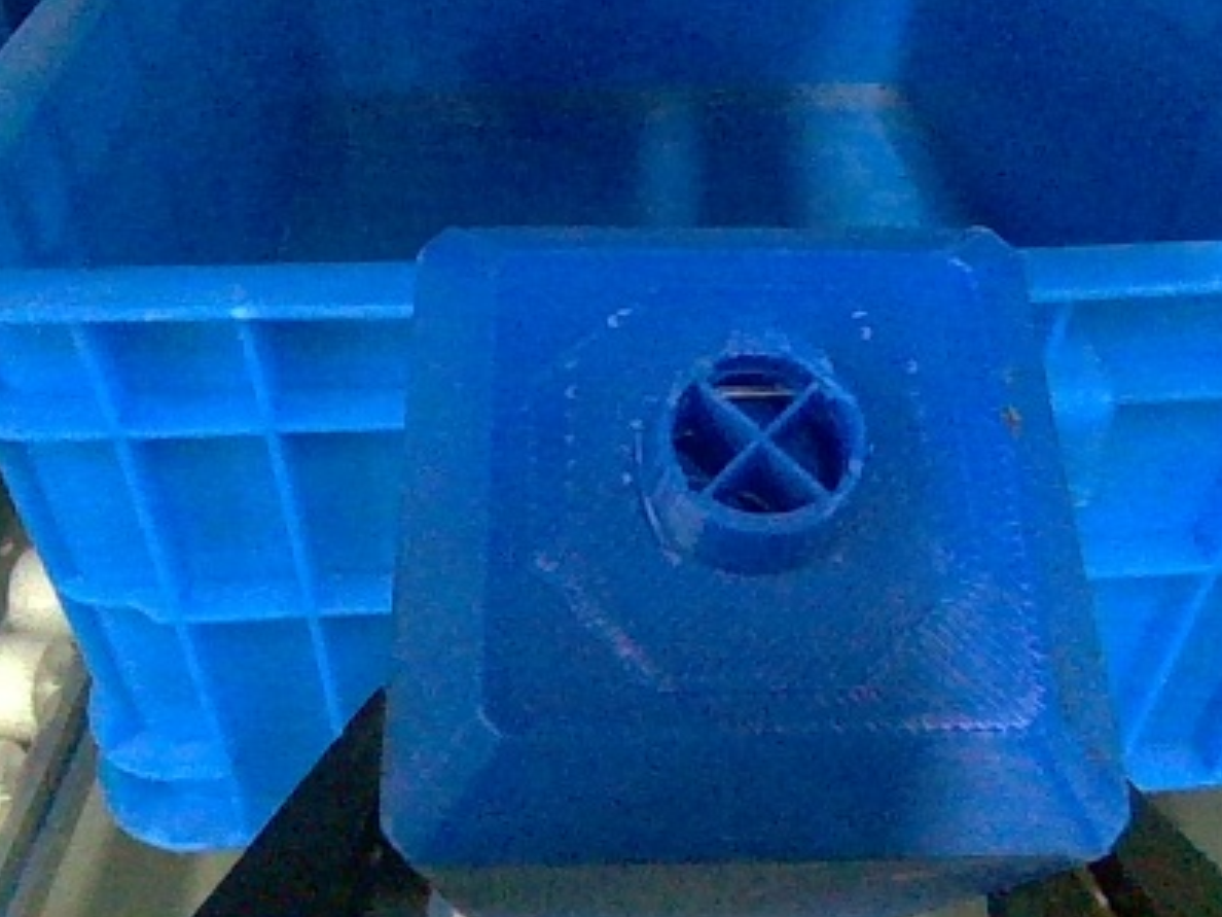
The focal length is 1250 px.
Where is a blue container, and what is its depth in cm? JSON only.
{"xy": [751, 665], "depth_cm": 6.7}
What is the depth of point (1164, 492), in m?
0.242
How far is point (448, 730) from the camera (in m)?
0.066
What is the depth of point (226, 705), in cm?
26.2
